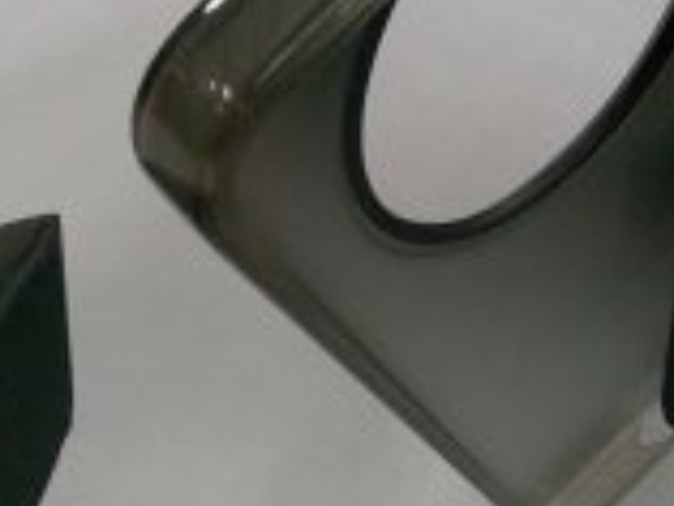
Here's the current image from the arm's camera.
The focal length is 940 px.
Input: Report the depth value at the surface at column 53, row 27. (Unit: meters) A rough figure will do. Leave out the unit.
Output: 0.31
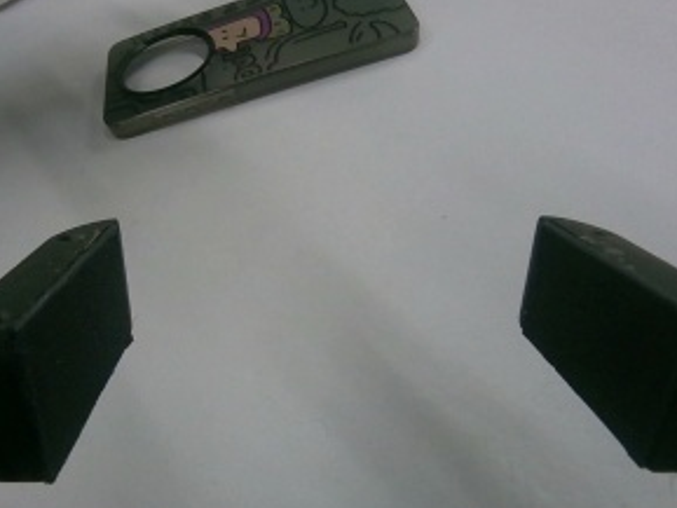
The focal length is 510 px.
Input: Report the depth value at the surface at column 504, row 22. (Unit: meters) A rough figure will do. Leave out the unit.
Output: 0.26
